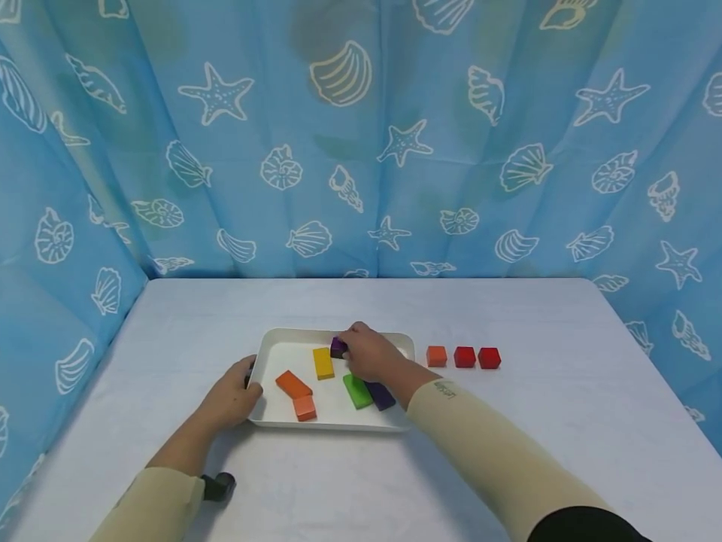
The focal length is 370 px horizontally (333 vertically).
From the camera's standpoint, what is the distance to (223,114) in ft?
1.876

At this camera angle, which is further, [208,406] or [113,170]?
[113,170]

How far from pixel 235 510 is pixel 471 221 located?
65.1 centimetres

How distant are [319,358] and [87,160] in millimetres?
571

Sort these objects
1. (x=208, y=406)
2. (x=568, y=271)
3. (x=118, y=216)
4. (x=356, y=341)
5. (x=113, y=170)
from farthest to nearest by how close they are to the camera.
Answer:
(x=568, y=271) → (x=118, y=216) → (x=113, y=170) → (x=356, y=341) → (x=208, y=406)

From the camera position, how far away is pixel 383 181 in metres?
0.676

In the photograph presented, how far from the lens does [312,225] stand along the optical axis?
2.476ft

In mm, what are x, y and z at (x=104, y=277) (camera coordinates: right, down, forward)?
(-445, 12, 648)

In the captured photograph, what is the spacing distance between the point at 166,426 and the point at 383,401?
1.151ft

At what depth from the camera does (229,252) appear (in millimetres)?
792

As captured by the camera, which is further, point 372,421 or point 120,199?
point 120,199

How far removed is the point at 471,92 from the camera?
1.869 feet

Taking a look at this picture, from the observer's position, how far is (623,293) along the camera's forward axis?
86.4cm

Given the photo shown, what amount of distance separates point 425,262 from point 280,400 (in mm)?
429

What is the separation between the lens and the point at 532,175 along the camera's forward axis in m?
0.688

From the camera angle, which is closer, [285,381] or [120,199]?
[285,381]

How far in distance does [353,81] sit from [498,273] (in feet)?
1.772

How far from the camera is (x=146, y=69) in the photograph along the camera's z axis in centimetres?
54.8

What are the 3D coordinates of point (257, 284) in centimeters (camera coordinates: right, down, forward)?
(-22.3, 3.2, 80.5)

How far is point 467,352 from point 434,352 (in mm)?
60

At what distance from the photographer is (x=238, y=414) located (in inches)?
20.79

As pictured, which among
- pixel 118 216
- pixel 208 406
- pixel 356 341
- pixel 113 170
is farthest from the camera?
pixel 118 216

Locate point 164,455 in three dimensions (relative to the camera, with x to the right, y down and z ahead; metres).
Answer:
(-0.233, 0.243, 0.441)
